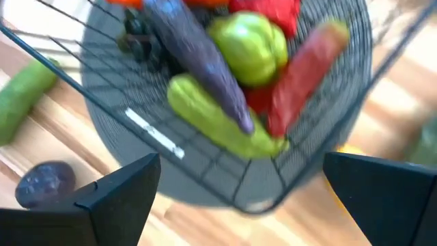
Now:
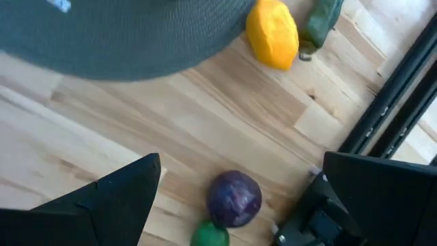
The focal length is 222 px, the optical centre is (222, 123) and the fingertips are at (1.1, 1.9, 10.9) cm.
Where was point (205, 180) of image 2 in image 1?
out of view
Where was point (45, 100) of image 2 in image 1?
[160, 217]
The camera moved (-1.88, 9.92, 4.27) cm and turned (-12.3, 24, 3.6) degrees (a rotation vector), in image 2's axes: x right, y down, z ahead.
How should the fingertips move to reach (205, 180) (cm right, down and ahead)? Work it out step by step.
Match in image 1: out of view, so can't triangulate
Depth by eye ≈ 28.8 cm
Right of the camera = (x − centre x) × depth ÷ focal length = (205 − 222) × 28.8 ÷ 222 = -2.2 cm
Down from the camera = (y − centre y) × depth ÷ focal length = (180 − 123) × 28.8 ÷ 222 = 7.4 cm
Offset = (right, down, depth) − fingertips = (-2.2, 7.4, 28.8) − (1.1, 1.9, 10.9) = (-3.3, 5.5, 17.9) cm
Between the fingers? no
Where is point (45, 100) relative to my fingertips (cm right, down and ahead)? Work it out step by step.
Match in image 1: (160, 217)
Lens distortion: small
Without the rotation = (160, 217) rotated by (12.3, -24, -3.6) degrees = (55, 186)
Disparity in y = 186 − 100 = 86 px
Pixels from centre = 186 − 123 = 63 px
Depth = (focal length × move down − pixels from centre × move ahead) ÷ disparity = (222 × 9.92 − 63 × 4.27) ÷ 86 = (2202.24 − 269.01) ÷ 86 = 1933.23 ÷ 86 = 22.5 cm
Right of the camera ≈ -18.3 cm
Down from the camera ≈ -2.3 cm
Offset = (right, down, depth) − fingertips = (-18.3, -2.3, 22.5) − (1.1, 1.9, 10.9) = (-19.4, -4.2, 11.6) cm
Between the fingers? no
